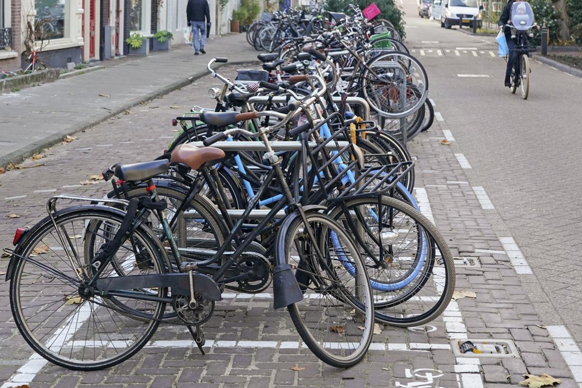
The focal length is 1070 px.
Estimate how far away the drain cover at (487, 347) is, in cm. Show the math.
Edges: (458, 348), (516, 349)
Real size ≈ 29.2 cm
Size in the image = sqrt((516 - 458)^2 + (349 - 348)^2) = 58 px
Distance = focal length * real size / size in the image = 1070 * 29.2 / 58 = 538.7 cm
